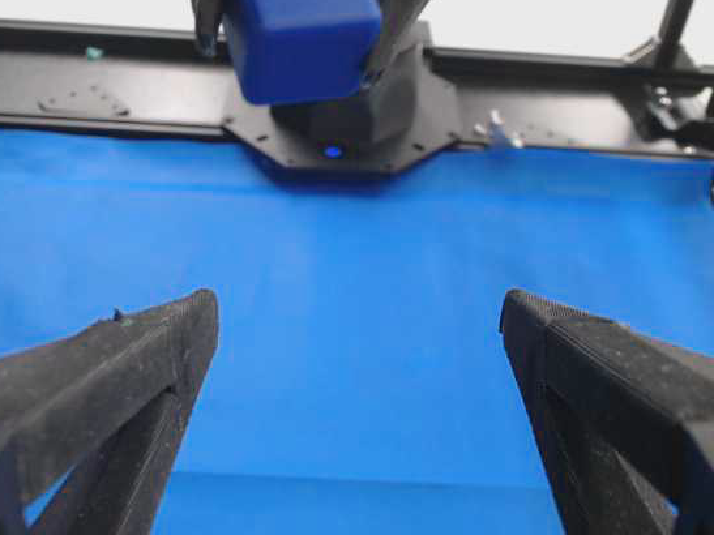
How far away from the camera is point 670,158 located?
27.01 inches

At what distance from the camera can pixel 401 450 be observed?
1.577 ft

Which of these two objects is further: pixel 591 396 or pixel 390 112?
pixel 390 112

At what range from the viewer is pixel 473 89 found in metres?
0.797

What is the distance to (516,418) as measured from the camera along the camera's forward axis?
504mm

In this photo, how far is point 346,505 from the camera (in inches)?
17.75

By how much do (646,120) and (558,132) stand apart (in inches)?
3.72

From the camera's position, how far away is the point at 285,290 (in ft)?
1.876

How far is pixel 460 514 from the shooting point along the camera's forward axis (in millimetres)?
451

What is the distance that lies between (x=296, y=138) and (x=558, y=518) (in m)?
0.358

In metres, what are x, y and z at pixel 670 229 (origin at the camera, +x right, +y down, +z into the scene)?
(0.245, -0.030, 0.652)

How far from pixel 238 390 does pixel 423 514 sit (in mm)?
135

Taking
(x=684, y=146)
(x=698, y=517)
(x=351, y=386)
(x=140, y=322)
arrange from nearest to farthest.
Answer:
(x=698, y=517)
(x=140, y=322)
(x=351, y=386)
(x=684, y=146)

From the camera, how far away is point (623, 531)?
0.123 m

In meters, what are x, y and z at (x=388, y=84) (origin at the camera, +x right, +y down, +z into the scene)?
(0.024, -0.143, 0.651)

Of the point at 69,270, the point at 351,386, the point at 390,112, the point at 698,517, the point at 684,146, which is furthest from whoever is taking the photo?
the point at 684,146

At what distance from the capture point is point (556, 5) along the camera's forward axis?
95.9 cm

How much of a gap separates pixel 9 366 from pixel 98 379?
13 mm

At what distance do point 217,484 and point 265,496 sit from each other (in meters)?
0.028

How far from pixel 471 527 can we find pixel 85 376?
1.225 ft

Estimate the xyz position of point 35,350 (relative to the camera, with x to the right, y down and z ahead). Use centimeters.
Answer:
(-4.7, 1.2, 12.0)

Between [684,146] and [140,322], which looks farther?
[684,146]

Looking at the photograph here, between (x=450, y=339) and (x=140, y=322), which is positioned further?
(x=450, y=339)
